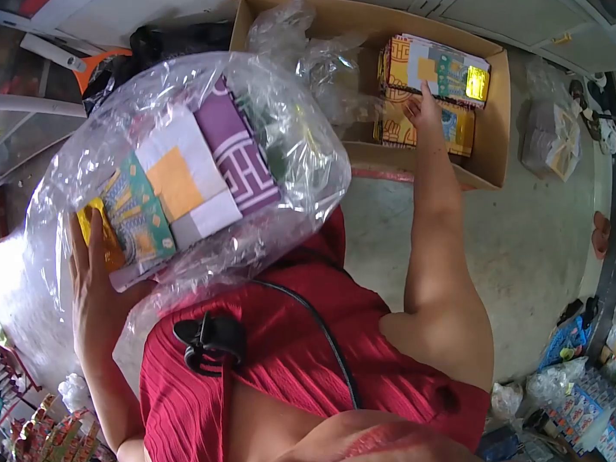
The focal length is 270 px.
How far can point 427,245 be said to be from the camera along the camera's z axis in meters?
0.311

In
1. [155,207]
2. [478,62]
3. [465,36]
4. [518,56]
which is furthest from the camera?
[518,56]

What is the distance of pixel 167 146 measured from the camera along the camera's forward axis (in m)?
0.228

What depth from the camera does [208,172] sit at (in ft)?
0.746

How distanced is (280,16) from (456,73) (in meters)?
0.480

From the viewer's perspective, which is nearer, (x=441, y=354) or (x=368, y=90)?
(x=441, y=354)

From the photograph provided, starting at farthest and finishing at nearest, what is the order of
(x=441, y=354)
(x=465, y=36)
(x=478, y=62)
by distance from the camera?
(x=478, y=62), (x=465, y=36), (x=441, y=354)

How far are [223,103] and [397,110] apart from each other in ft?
1.879

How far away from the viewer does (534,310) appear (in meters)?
0.955

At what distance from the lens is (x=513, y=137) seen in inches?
30.23

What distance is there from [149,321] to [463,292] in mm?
324

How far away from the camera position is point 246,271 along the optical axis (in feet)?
0.852

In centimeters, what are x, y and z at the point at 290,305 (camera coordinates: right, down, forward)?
(-1.6, 6.5, 22.6)

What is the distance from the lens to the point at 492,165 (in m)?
0.561

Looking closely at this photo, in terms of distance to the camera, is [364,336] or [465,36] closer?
[364,336]

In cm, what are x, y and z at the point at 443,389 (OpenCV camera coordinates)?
(9.0, 10.9, 14.0)

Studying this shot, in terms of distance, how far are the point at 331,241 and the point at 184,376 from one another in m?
0.348

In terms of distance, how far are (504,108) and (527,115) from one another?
1.450 feet

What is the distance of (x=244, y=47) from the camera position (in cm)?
51.3

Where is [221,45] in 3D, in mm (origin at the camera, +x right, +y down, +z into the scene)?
(-225, -457, 515)

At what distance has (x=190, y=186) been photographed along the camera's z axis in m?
0.236

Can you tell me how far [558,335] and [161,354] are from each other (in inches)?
74.95
